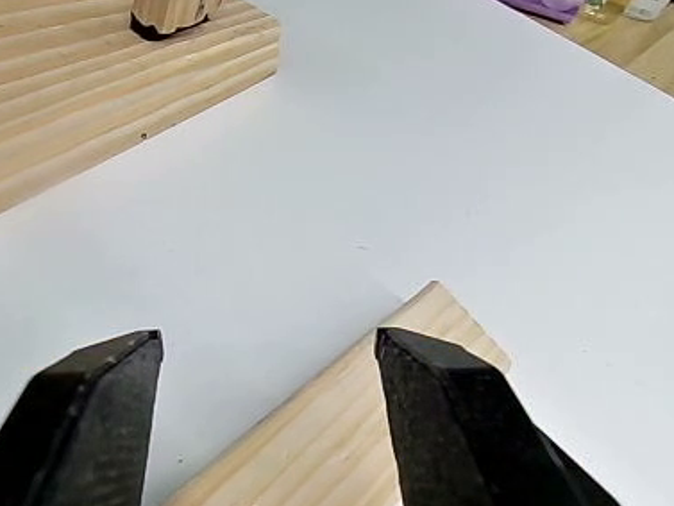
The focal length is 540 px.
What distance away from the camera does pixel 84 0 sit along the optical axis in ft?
0.785

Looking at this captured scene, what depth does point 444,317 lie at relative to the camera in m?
0.186

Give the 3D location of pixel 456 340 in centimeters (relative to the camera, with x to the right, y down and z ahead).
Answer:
(3.8, 2.9, 18.0)

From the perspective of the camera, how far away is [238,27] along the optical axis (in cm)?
25.5

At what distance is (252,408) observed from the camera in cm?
14.9

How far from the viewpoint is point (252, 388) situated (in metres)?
0.154

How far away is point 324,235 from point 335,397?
0.255ft

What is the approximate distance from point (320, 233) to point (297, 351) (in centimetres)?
5.8

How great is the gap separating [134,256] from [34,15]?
0.120 m

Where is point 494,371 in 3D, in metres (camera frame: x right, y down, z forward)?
(0.021, 0.016, 0.076)

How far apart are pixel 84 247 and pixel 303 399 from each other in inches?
3.51

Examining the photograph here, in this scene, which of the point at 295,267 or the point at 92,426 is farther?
the point at 295,267

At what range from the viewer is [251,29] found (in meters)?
0.258

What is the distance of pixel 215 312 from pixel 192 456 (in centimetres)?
5.0

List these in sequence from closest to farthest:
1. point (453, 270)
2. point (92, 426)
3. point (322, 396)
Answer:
1. point (92, 426)
2. point (322, 396)
3. point (453, 270)

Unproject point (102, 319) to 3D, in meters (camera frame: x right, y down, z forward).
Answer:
(-0.071, 0.019, 0.155)

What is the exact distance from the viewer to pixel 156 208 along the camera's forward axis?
0.639ft

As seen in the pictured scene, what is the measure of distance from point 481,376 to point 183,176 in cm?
16.5

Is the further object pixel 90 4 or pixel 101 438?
pixel 90 4

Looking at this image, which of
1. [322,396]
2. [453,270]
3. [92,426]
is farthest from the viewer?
[453,270]

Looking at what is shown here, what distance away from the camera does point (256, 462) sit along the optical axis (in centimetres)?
12.9

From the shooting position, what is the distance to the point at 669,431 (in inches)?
7.63
